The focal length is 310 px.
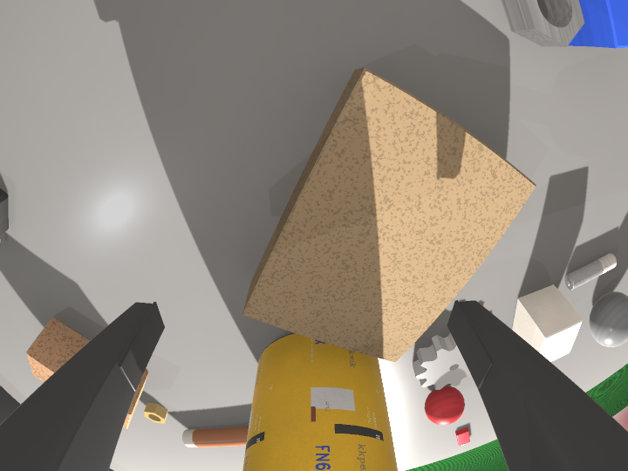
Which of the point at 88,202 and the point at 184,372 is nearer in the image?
the point at 88,202

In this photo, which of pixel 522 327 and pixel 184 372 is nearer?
pixel 522 327

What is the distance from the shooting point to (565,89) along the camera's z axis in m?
0.102

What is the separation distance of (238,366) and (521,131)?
0.678ft

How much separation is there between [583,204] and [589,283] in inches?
2.82

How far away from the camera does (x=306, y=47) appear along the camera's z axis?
10.1 centimetres

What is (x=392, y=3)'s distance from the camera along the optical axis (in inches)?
3.62

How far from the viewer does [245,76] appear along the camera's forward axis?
4.19 inches

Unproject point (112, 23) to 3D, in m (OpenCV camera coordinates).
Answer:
(-0.085, -0.089, 0.090)

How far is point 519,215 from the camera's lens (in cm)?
13.4

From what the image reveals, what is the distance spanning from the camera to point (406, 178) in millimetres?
100

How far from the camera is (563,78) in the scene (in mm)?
100

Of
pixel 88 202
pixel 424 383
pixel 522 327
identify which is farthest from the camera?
pixel 424 383

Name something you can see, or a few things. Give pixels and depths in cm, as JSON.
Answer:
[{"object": "battery", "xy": [590, 271], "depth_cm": 14.3}, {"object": "nut", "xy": [536, 25], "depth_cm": 7.7}, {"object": "block", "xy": [547, 322], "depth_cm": 13.7}, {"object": "box", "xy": [384, 223], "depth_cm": 10.8}, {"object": "gear", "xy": [440, 364], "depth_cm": 17.0}, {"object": "can", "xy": [317, 410], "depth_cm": 11.9}]

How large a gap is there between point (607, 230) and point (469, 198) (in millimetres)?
138

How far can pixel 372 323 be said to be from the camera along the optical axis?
13.2 centimetres

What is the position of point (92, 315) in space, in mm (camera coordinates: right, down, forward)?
(-148, 54, 168)

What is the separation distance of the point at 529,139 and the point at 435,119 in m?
0.066
